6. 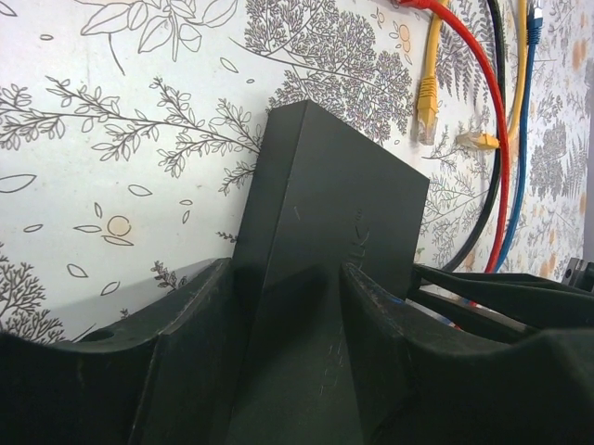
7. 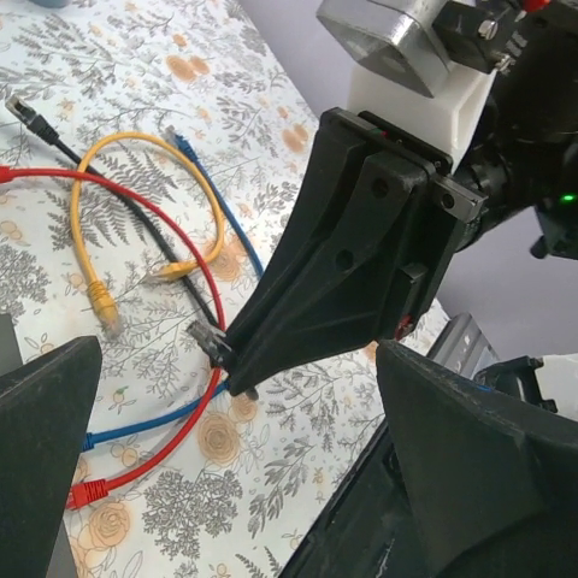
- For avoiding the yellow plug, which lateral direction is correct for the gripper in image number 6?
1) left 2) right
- 1
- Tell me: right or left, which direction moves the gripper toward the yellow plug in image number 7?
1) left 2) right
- 1
